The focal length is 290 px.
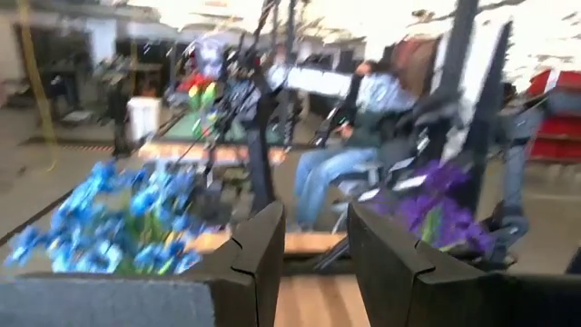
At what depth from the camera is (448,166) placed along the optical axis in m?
0.425

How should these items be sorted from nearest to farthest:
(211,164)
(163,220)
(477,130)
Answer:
(163,220)
(211,164)
(477,130)

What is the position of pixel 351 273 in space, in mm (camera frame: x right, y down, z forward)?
(141, 256, 696)

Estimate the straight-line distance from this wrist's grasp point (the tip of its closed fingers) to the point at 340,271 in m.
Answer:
0.631

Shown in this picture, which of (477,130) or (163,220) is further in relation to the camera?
(477,130)

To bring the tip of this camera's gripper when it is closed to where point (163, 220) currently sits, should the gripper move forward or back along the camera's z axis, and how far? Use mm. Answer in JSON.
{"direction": "forward", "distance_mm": 248}

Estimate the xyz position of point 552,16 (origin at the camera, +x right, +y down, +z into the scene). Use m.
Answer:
(3.183, -1.824, 3.570)

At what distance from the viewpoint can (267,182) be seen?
0.617 metres

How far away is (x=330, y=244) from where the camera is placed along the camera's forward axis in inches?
31.23

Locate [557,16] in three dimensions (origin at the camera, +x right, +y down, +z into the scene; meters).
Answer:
(3.240, -1.819, 3.563)

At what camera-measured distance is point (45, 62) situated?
442.1 centimetres

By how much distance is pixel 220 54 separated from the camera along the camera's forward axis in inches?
117.06

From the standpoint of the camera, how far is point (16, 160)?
3.453 meters

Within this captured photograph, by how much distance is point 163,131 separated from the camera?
1.898m

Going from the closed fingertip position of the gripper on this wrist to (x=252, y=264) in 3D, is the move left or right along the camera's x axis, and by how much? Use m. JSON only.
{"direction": "left", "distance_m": 0.018}

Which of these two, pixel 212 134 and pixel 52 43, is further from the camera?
pixel 52 43

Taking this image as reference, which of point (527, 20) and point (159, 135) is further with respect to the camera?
point (527, 20)

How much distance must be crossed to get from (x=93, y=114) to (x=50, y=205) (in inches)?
105.73

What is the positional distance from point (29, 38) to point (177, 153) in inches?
182.07

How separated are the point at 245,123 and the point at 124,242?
1.076 ft

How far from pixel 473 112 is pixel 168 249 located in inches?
100.39

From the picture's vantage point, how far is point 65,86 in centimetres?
456.7

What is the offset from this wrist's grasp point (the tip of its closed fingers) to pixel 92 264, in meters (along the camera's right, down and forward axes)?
(-0.205, 0.077, 0.175)

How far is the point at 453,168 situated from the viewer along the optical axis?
42.3 centimetres

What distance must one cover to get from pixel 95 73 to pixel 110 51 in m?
0.418

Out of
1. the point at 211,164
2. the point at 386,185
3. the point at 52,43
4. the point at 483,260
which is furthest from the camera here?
the point at 52,43

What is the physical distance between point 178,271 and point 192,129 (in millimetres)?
1756
